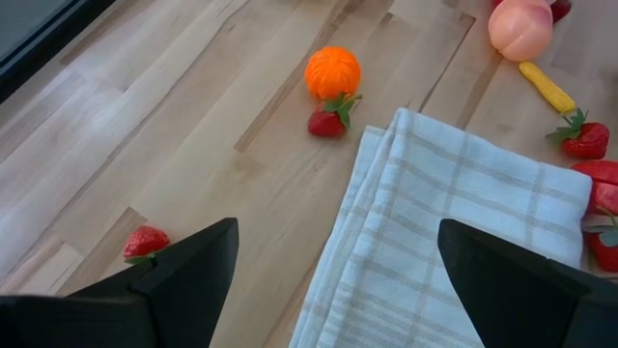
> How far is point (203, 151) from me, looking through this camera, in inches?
about 11.6in
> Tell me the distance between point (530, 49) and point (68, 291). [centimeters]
about 46.8cm
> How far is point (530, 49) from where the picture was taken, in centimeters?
about 29.8cm
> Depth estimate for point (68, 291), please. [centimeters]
about 25.6cm
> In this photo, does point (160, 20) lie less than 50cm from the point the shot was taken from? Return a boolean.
true
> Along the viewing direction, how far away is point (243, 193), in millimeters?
about 280mm
